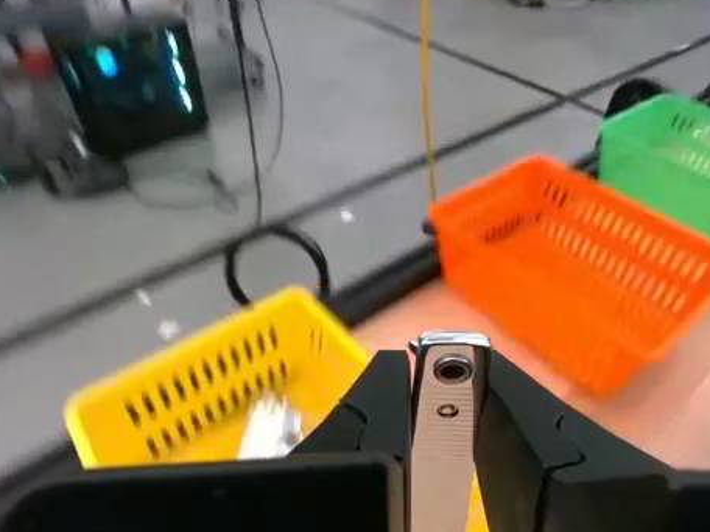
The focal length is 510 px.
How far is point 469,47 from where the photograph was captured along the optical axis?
3.074m

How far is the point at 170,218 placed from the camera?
186.3cm

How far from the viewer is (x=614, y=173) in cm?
39.5

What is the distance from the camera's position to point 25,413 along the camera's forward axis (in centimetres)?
129.3

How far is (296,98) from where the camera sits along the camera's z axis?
2.559 metres

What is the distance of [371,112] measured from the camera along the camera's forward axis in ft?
7.956

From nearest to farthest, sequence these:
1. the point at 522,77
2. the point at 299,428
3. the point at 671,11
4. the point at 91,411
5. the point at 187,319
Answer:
the point at 91,411 < the point at 299,428 < the point at 187,319 < the point at 522,77 < the point at 671,11

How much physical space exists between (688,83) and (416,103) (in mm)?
1525

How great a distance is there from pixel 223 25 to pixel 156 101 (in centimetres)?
108.4

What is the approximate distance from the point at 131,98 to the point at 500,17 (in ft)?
8.592

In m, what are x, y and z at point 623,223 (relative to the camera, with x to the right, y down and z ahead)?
(0.174, -0.028, 0.312)

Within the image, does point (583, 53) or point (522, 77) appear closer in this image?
point (522, 77)

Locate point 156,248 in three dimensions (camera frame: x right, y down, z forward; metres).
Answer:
(-0.660, -0.059, 1.744)

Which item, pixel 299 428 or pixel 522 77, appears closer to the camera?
pixel 299 428

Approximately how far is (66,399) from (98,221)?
765 millimetres

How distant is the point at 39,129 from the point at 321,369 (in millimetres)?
2437

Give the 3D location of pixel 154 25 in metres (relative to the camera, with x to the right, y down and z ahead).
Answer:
(-0.785, -0.950, 2.062)

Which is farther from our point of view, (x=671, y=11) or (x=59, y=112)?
(x=671, y=11)

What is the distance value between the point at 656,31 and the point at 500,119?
1853 millimetres

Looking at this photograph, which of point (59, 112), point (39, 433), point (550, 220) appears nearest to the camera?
point (550, 220)

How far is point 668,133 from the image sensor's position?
435 mm

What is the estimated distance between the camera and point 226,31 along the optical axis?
296.9 centimetres

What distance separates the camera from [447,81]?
2.684 m
